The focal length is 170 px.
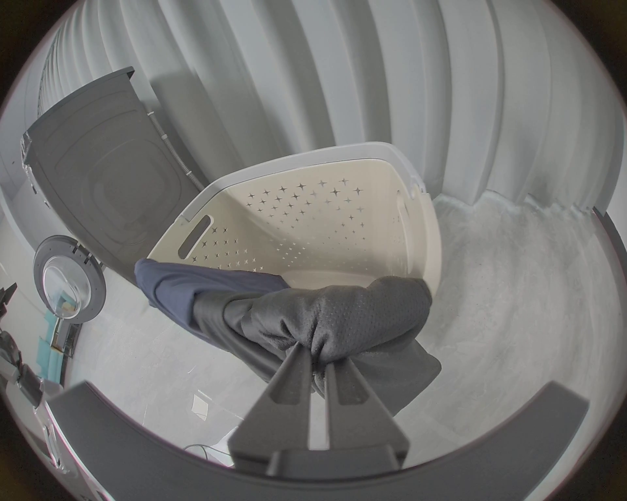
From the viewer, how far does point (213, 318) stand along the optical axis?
141mm

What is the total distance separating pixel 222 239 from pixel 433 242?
0.390 metres

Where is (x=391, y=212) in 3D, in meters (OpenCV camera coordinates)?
(0.122, -0.061, 0.252)

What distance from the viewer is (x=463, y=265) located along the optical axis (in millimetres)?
398

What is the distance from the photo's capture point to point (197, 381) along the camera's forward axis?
38.8 centimetres

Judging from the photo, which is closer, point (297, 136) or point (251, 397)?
point (251, 397)

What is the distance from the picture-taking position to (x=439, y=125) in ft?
1.131

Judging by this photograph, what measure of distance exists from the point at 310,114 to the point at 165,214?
1.739 feet

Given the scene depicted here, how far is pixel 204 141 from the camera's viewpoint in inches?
20.42

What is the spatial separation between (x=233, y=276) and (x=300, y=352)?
28.3cm

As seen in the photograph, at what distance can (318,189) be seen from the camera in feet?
0.980

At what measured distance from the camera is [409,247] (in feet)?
0.479

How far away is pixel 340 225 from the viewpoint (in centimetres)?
35.0

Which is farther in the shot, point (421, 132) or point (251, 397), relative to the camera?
point (421, 132)

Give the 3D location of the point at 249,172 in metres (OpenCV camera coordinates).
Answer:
(-0.129, -0.156, 0.306)

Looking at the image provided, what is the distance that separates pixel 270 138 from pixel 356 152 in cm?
45.0

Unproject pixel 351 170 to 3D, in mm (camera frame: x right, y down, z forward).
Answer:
(60, -128, 252)

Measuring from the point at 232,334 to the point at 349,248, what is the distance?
0.319 m

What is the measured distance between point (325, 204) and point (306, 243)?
13.9 centimetres

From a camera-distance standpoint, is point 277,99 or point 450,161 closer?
point 277,99

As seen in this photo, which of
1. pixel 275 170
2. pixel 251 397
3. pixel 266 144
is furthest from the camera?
pixel 266 144

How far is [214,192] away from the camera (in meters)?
0.326

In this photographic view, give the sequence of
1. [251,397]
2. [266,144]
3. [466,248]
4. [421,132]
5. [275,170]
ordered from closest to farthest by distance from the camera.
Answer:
[275,170] → [251,397] → [421,132] → [466,248] → [266,144]
